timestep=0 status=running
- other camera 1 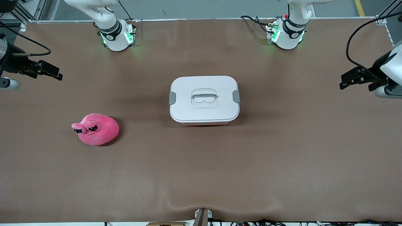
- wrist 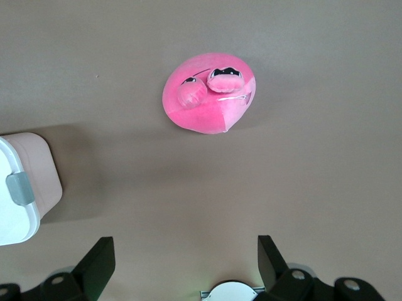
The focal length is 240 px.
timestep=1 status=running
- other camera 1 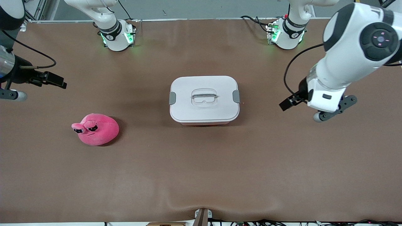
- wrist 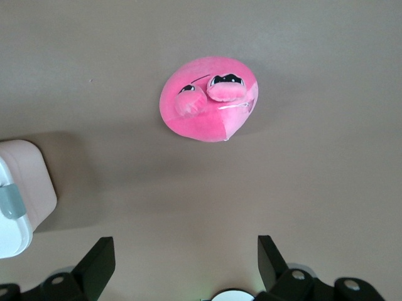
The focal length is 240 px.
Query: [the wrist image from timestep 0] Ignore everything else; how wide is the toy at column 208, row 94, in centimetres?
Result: 16.3 centimeters.
